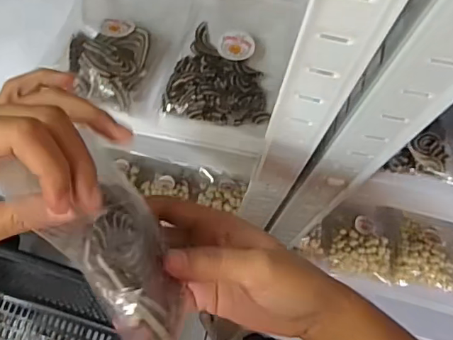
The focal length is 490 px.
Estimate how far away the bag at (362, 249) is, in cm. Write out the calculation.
Endpoints: (353, 209), (353, 273)
Real span ≈ 9.5 cm
Apparent span = 273 - 209 = 64 px
Distance from the camera = focal length · real span / apparent span = 490 · 9.5 / 64 = 72.7 cm
